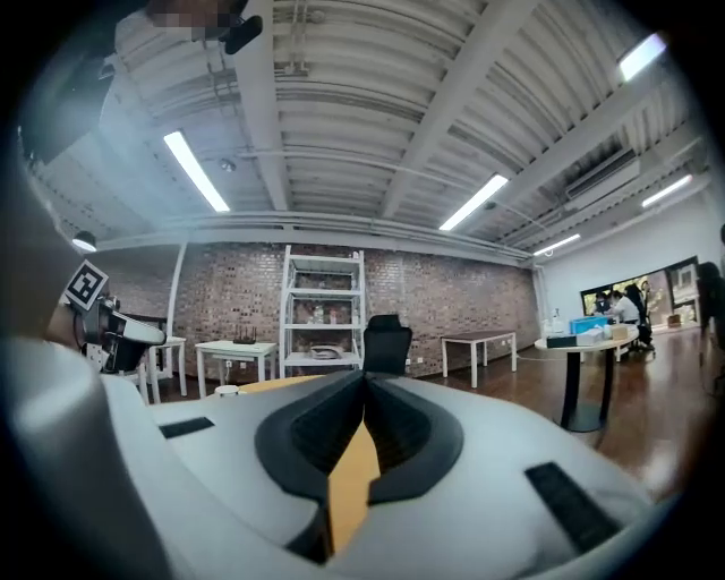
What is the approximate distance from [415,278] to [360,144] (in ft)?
7.224

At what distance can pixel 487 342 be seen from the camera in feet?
10.075

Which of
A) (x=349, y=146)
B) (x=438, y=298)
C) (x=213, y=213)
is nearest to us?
(x=349, y=146)

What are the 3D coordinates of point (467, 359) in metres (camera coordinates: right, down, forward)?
(1.952, 1.363, 2.863)

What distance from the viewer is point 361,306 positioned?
2044 millimetres

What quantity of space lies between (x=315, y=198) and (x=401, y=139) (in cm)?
151.8

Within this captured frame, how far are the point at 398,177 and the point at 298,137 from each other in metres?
1.241

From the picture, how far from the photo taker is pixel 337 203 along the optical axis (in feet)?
8.512

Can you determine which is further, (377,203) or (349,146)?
(377,203)

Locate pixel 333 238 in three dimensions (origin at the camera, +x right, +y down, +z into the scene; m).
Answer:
(-0.526, -0.839, 2.797)

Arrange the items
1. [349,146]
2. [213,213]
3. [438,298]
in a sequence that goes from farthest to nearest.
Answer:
1. [438,298]
2. [213,213]
3. [349,146]

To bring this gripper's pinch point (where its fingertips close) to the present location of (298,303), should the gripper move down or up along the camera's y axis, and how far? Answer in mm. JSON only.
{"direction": "down", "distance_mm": 165}

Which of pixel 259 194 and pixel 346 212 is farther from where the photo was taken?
pixel 346 212

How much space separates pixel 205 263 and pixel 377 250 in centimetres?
297.2

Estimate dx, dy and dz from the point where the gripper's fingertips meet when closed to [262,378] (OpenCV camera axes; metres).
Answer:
(-1.012, 0.847, 1.337)

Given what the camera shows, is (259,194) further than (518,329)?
No

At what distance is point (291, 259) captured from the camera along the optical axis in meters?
2.080

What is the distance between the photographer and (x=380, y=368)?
1486mm

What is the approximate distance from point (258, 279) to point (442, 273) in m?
3.218

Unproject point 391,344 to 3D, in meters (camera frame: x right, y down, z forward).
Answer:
(0.241, 0.517, 1.516)

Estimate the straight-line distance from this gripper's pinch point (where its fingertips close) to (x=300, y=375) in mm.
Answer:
2606

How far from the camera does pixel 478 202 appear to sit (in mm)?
1655

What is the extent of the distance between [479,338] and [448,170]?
2.404m

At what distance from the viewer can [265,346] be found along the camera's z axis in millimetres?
1805

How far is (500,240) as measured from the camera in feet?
11.391

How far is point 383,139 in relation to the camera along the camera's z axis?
1.520 m

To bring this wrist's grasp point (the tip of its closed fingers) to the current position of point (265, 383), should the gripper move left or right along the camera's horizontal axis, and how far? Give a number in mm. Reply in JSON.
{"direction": "left", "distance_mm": 450}
